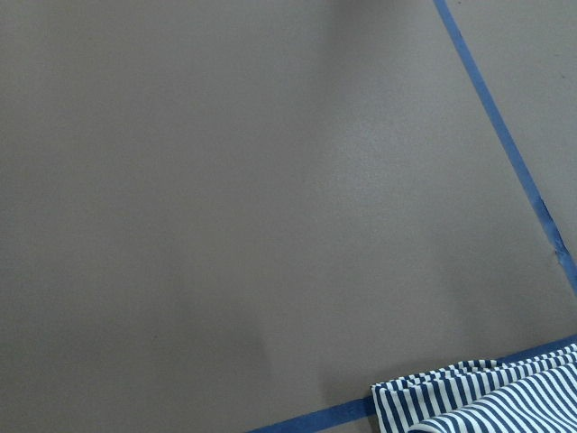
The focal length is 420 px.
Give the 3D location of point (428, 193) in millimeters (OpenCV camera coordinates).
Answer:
(95, -17, 285)

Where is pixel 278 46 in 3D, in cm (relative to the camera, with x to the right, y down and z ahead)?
(-0.8, -13.0, 31.7)

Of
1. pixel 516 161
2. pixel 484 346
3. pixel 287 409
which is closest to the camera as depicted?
pixel 287 409

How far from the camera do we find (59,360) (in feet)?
0.758

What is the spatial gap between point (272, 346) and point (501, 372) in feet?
0.432

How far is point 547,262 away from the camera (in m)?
0.275

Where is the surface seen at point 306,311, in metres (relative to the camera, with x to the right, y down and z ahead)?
(0.011, 0.056, 0.251)

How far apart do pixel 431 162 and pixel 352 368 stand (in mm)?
149

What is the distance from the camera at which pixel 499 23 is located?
0.344 meters

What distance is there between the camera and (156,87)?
0.296 m

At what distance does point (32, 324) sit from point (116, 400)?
6.5 cm

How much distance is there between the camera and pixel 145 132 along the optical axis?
0.929ft

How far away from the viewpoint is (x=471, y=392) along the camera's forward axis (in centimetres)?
23.6

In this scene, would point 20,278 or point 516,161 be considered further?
point 516,161

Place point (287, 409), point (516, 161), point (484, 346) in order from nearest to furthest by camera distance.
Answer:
1. point (287, 409)
2. point (484, 346)
3. point (516, 161)

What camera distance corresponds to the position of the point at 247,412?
0.754ft

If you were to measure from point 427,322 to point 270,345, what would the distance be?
0.096 m

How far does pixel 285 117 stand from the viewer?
296mm

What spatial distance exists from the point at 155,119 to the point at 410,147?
178 mm

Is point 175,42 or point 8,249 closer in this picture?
point 8,249

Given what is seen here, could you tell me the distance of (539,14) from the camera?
1.154ft

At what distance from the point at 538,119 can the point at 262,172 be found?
21.3 centimetres

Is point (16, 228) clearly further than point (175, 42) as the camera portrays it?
No
